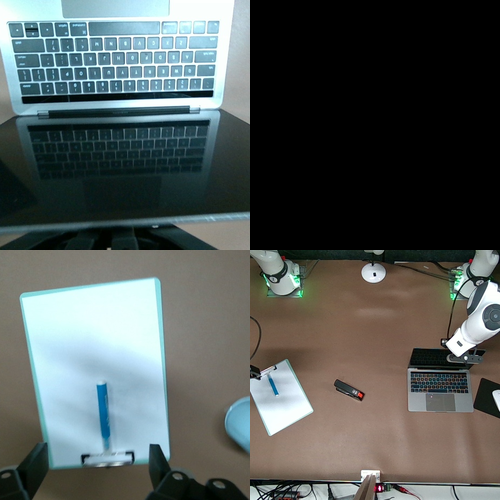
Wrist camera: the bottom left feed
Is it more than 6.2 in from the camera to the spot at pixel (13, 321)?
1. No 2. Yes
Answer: 2. Yes
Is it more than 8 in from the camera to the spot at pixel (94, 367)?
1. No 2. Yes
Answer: 2. Yes
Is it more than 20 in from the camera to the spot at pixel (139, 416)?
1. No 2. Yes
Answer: 1. No
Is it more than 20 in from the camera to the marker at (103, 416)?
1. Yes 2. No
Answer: 2. No
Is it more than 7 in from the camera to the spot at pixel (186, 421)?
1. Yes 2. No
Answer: 1. Yes
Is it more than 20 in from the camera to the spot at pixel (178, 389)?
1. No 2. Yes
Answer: 1. No
